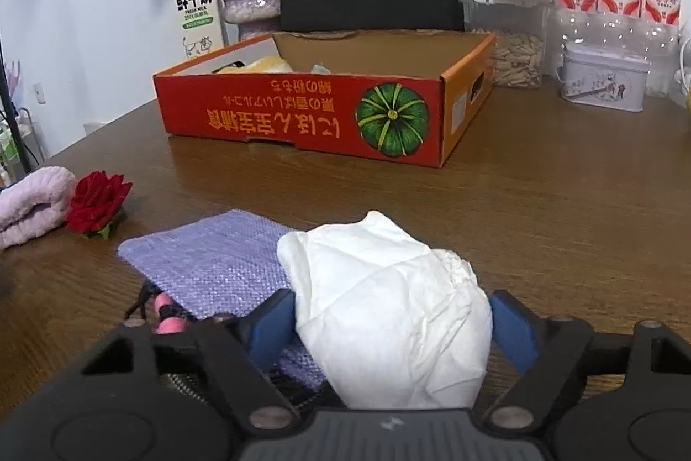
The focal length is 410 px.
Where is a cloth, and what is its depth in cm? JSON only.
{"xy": [393, 316], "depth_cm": 11.8}
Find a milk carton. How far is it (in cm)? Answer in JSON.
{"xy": [196, 4], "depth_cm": 53.4}
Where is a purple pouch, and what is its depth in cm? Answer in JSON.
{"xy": [216, 261], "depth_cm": 18.7}
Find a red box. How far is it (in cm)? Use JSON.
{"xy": [304, 117], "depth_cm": 33.1}
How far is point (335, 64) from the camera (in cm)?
54.3
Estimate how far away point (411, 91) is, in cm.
28.2
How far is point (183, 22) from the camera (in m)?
0.542
